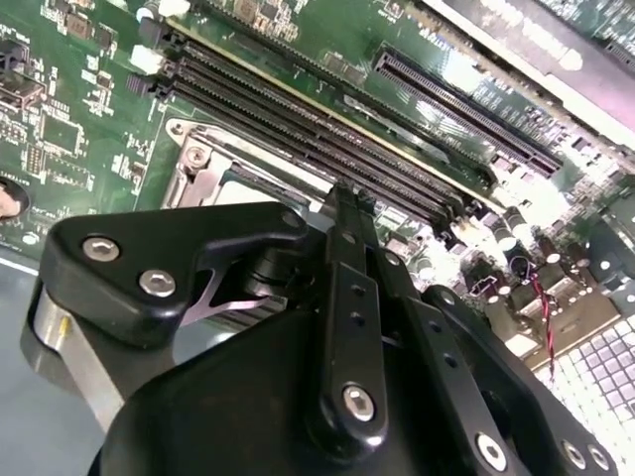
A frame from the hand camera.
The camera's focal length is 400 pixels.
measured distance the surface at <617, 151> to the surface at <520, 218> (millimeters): 96
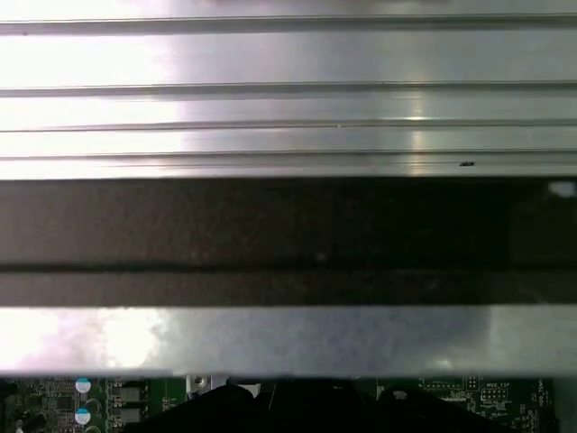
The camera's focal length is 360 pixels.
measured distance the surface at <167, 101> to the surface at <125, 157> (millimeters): 43
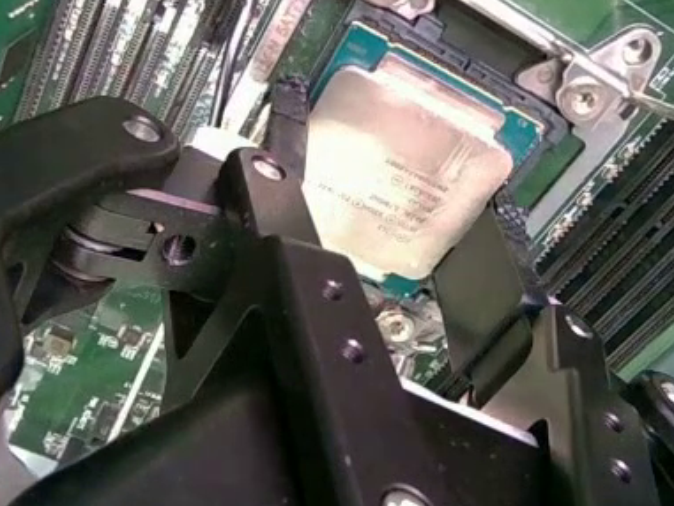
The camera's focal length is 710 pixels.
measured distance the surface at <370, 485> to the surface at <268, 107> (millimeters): 99
